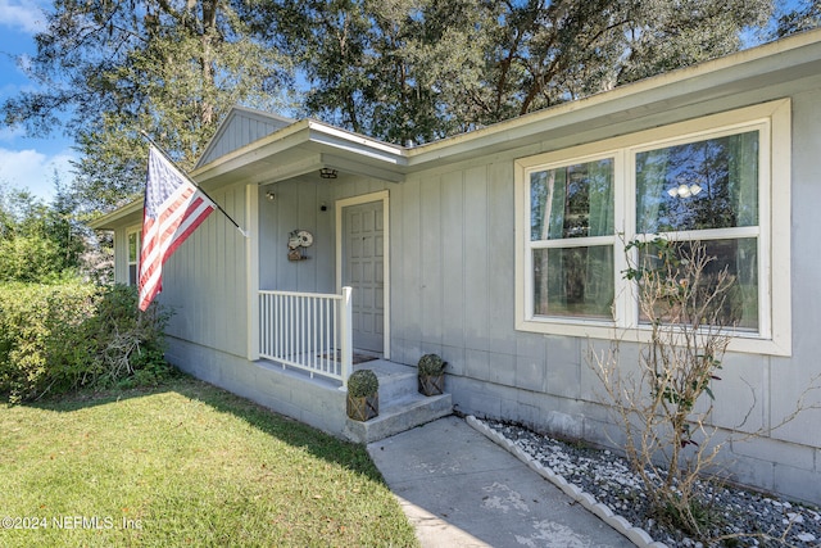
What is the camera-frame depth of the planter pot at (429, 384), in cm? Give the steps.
Opposite edges: (418, 385), (444, 385)
True span across the view ≈ 27.8 cm
Apparent span = 444 - 418 = 26 px
Focal length ≈ 410 px
Distance = focal length * true span / apparent span = 410 * 27.8 / 26 = 438.4 cm
